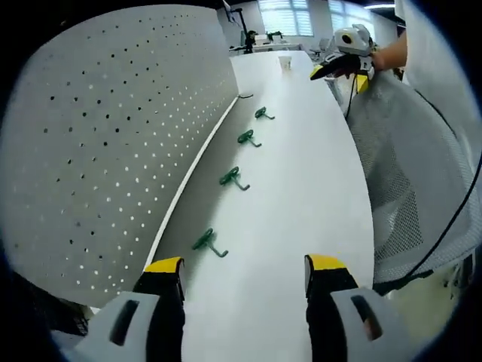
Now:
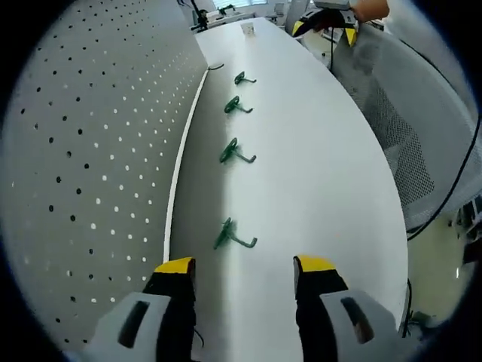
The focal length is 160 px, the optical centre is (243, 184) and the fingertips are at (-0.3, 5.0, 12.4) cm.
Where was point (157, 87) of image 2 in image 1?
[185, 108]
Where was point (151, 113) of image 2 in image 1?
[174, 130]
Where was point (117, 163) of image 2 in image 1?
[129, 173]
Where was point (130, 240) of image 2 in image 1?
[124, 235]
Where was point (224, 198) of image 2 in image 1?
[213, 214]
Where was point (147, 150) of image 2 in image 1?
[157, 168]
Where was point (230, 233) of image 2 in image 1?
[209, 242]
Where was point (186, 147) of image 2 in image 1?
[194, 171]
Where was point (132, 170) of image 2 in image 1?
[140, 183]
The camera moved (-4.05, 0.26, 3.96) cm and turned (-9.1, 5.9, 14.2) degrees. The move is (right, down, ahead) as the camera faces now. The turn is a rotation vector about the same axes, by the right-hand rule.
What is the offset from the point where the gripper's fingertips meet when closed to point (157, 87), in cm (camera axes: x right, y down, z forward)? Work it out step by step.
Match in image 1: (185, 108)
Lens distortion: too large to triangulate
Depth ≈ 20.5 cm
Right of the camera ≈ -14.5 cm
Down from the camera ≈ -16.3 cm
Offset = (right, down, depth) − fingertips = (-14.5, -16.3, 20.5) − (-0.3, 5.0, 12.4) = (-14.2, -21.3, 8.1) cm
Between the fingers? no
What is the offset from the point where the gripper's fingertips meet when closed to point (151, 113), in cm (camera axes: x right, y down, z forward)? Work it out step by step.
Match in image 1: (174, 130)
Lens distortion: too large to triangulate
Depth ≈ 19.7 cm
Right of the camera ≈ -14.0 cm
Down from the camera ≈ -10.8 cm
Offset = (right, down, depth) − fingertips = (-14.0, -10.8, 19.7) − (-0.3, 5.0, 12.4) = (-13.7, -15.8, 7.3) cm
Between the fingers? no
